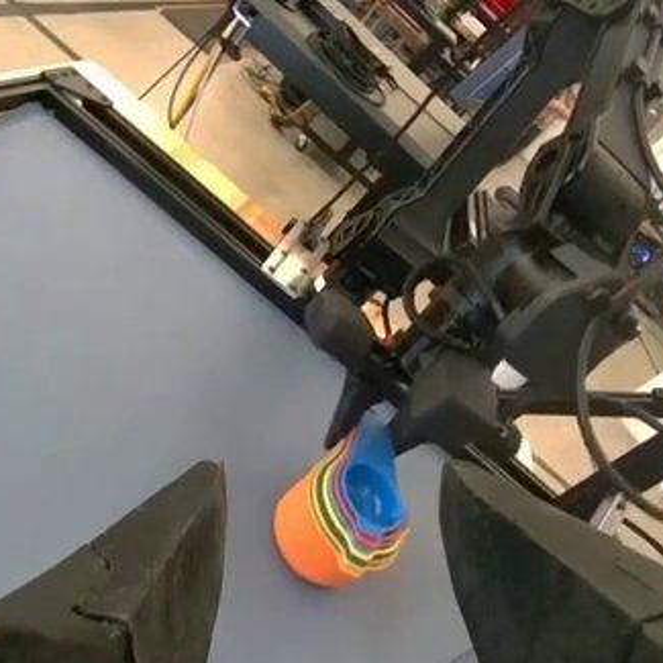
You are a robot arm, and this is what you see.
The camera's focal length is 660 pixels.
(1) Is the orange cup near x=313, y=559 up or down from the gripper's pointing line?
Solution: Down
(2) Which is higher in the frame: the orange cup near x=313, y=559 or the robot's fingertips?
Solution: The robot's fingertips
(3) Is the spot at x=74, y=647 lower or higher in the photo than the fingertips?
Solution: Lower
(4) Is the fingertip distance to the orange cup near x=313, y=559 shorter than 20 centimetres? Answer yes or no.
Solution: No
